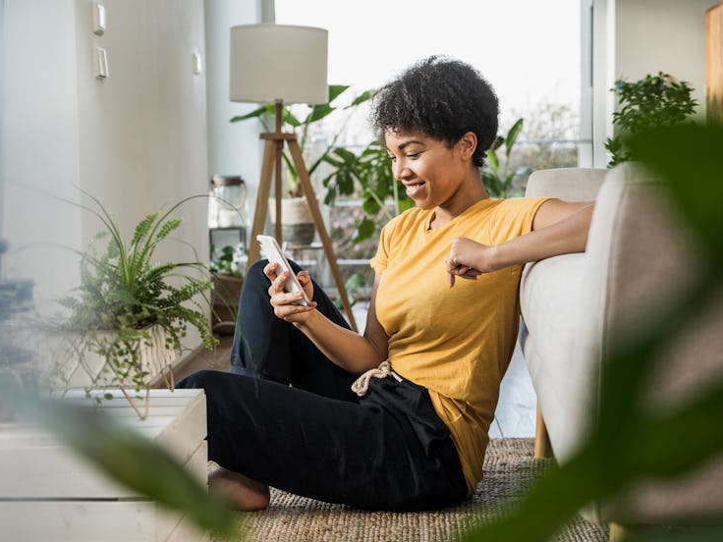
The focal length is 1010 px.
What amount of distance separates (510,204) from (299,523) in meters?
0.74

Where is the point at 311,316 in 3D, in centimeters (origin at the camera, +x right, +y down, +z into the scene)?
(-10, 9, 199)

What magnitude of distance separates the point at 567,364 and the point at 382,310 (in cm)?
77

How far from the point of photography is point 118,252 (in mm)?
1712

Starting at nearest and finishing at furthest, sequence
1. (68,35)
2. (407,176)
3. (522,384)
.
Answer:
1. (407,176)
2. (68,35)
3. (522,384)

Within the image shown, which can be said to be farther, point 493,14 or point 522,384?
point 493,14

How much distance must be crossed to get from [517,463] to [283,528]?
69 cm

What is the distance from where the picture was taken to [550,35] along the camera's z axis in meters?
6.24

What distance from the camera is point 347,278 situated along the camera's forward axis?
20.8 feet

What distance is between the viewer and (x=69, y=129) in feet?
9.33

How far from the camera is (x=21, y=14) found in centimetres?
278

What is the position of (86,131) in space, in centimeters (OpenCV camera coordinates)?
(-80, -41, 294)

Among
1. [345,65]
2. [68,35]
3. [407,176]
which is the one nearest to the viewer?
[407,176]

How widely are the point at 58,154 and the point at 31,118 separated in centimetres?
12

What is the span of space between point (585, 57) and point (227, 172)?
7.58 ft

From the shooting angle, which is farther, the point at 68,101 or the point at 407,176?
the point at 68,101

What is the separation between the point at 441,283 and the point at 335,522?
50 cm

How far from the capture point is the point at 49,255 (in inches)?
110

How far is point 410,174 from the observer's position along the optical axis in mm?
2014

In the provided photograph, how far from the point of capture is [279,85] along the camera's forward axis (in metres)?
4.19

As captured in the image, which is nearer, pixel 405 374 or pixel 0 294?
pixel 0 294

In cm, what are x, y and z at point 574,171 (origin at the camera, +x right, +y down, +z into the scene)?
(52, -24, 247)

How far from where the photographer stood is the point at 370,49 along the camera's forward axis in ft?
20.3
